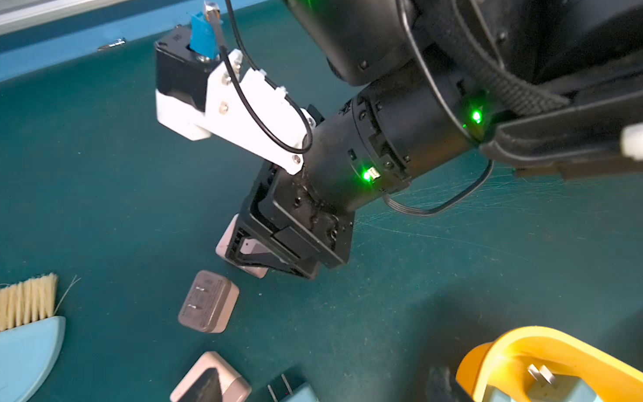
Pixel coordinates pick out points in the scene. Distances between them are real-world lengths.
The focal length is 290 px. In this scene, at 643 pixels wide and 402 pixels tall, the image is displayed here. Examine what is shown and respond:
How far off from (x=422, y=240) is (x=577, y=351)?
129 millimetres

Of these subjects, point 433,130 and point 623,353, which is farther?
point 623,353

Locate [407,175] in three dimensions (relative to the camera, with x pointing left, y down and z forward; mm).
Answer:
(-43, -12, 146)

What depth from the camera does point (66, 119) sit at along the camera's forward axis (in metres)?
0.33

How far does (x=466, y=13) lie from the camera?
93 mm

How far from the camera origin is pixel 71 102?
1.101 feet

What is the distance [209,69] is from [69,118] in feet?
0.96

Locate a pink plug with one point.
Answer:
(227,383)

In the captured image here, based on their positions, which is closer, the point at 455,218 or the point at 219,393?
the point at 219,393

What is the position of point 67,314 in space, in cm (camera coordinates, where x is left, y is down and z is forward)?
(22.2, 9.2, 25.9)

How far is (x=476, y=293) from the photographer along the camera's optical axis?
266 mm

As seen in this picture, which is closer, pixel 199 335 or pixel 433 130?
pixel 433 130

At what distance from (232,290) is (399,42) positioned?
0.702 ft

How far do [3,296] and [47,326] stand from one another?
52mm

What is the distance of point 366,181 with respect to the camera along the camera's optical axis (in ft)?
0.50

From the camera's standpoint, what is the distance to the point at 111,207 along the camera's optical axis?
0.958ft

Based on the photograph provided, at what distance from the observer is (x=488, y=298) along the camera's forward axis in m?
0.27

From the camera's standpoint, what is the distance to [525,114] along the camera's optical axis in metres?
0.10
